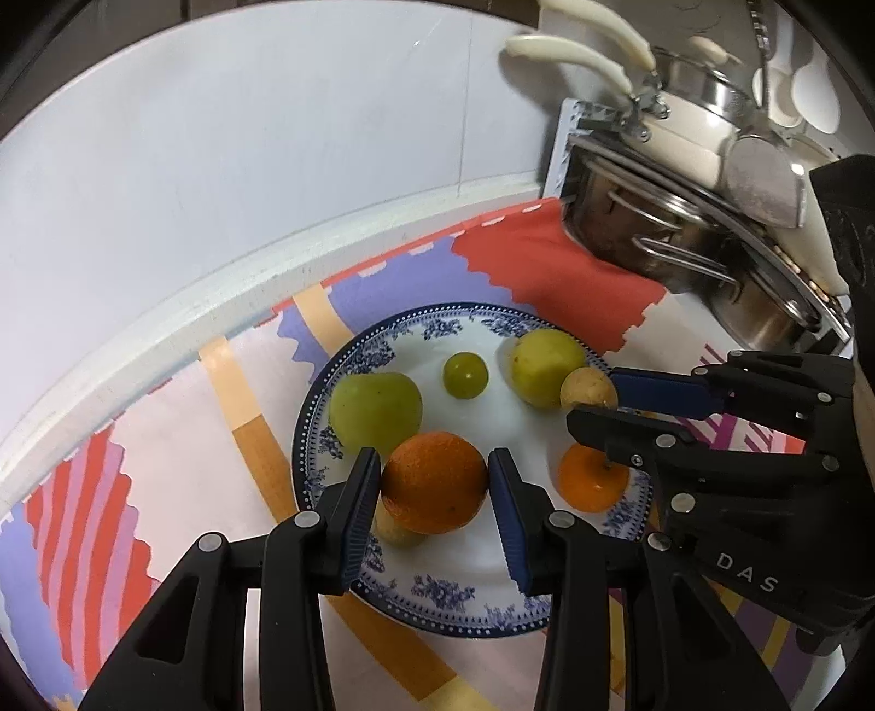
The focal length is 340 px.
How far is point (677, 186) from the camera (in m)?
0.221
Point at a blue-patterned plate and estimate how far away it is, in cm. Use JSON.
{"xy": [451, 586], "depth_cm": 13.9}
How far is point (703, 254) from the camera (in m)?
0.260
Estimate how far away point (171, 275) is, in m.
0.177
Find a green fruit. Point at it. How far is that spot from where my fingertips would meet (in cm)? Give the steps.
Where the fingertips would meet: pixel (432, 459), depth: about 13.1 cm
Green fruit: pixel (375, 411), depth: about 16.0 cm
Ahead = object depth - fingertip depth = 16.0 - 13.1 = 2.9 cm
Right of the fingertips: about -2.8 cm
Down from the fingertips: about -1.6 cm
Straight-line distance = sqrt(ahead^2 + right^2 + down^2) = sqrt(2.9^2 + (-2.8)^2 + (-1.6)^2) = 4.3 cm
